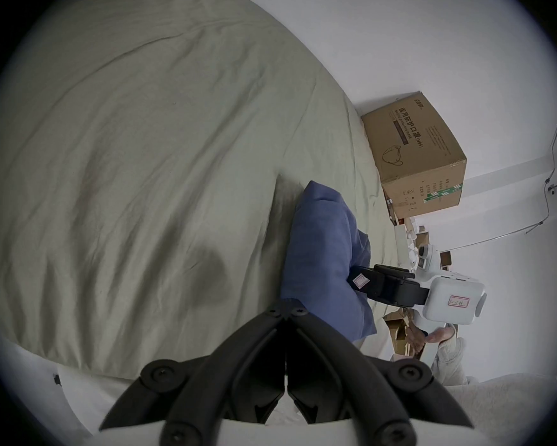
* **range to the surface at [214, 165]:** 5.9 inches.
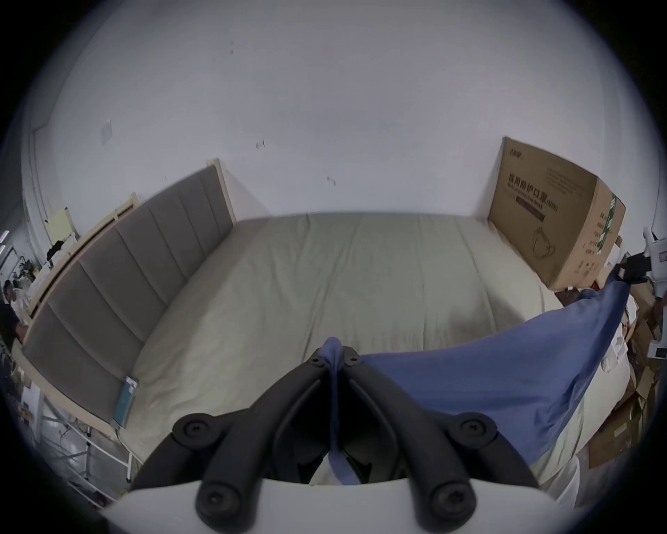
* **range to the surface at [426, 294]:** 20.9 inches.
